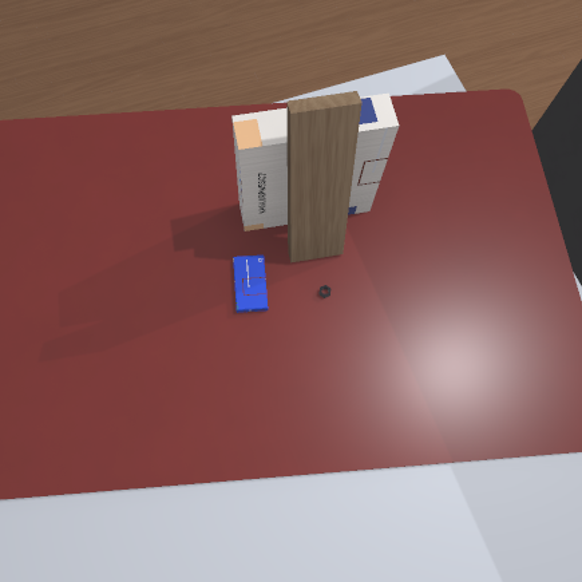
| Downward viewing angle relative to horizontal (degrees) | 67° |
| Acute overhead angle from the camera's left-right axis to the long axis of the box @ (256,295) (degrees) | 85° |
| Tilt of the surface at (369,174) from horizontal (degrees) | 90° |
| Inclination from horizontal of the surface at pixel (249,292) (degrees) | 0° |
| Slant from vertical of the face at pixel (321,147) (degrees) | 13° |
